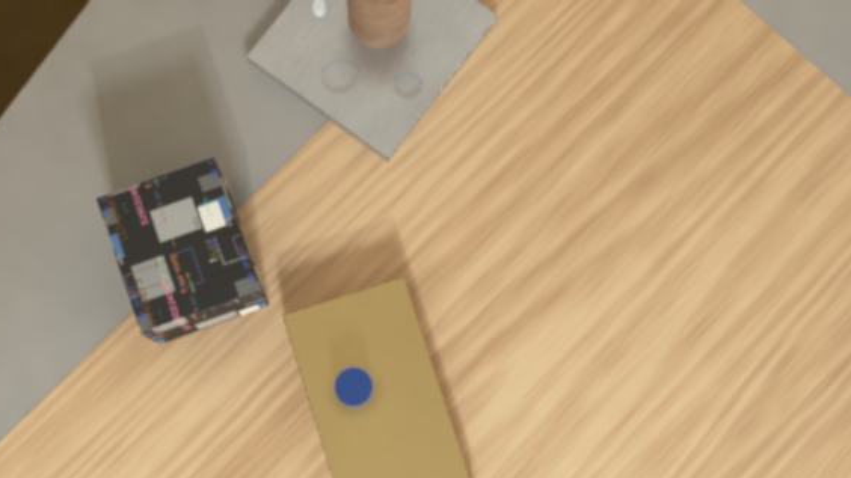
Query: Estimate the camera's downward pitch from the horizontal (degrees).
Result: 78 deg
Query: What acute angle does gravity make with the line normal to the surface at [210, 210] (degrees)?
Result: 0 deg
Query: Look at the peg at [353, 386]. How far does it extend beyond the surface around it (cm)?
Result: 2 cm
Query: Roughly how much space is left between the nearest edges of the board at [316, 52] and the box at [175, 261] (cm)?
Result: 7 cm
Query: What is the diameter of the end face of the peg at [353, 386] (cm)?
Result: 2 cm
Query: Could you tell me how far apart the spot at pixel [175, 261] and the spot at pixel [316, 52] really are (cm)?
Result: 18 cm
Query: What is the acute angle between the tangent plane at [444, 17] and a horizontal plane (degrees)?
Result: 0 deg
